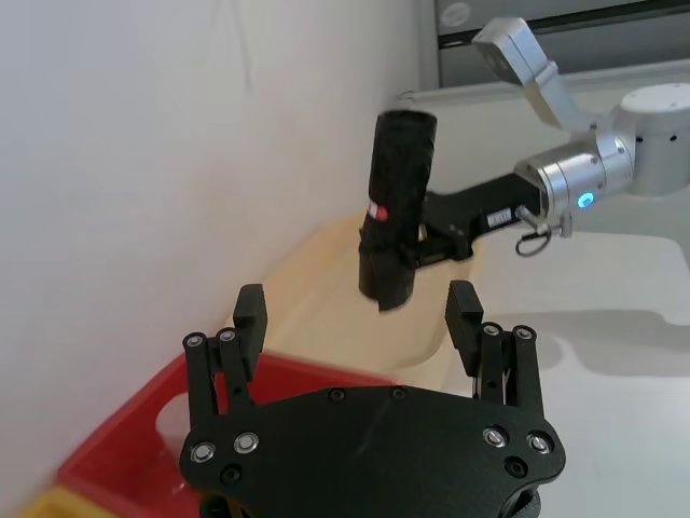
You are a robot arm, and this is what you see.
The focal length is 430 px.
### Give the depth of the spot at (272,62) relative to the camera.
approximately 21.8in

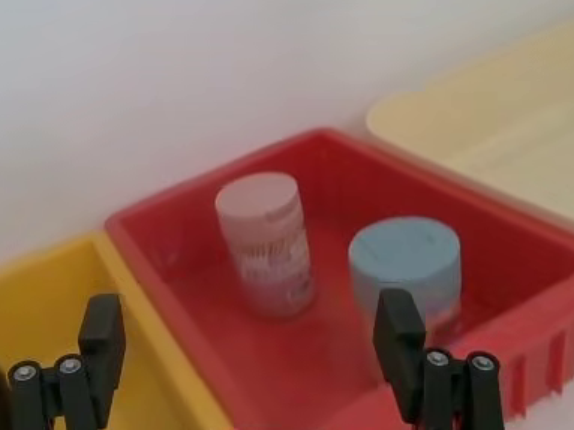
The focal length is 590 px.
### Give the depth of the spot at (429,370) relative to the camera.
approximately 5.9in

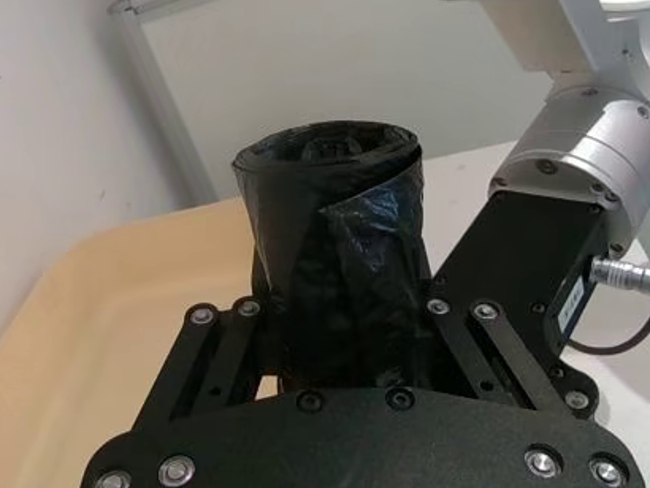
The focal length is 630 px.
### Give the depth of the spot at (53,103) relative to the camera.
approximately 26.0in

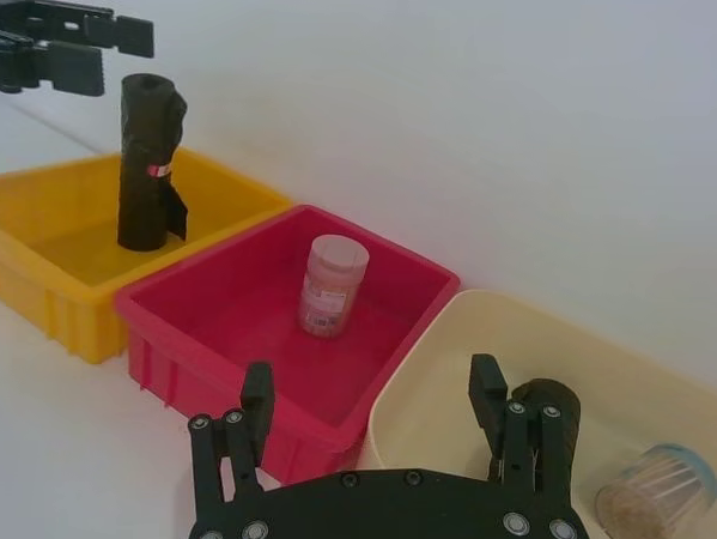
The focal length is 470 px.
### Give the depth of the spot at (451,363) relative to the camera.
approximately 17.0in

